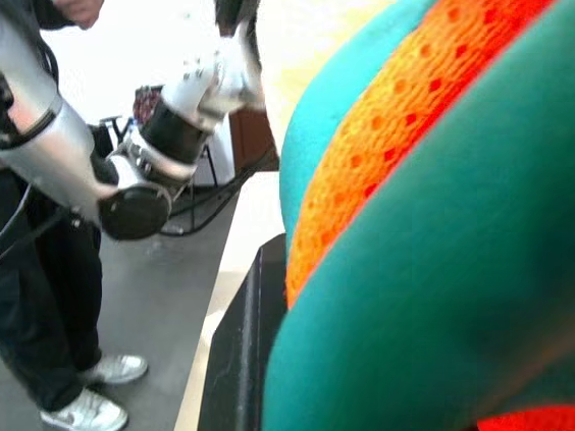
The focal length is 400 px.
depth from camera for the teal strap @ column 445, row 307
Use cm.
6 cm
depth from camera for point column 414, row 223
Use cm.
6 cm
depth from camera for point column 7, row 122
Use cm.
27 cm
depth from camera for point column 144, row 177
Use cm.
35 cm
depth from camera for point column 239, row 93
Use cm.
30 cm
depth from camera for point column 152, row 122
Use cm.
34 cm
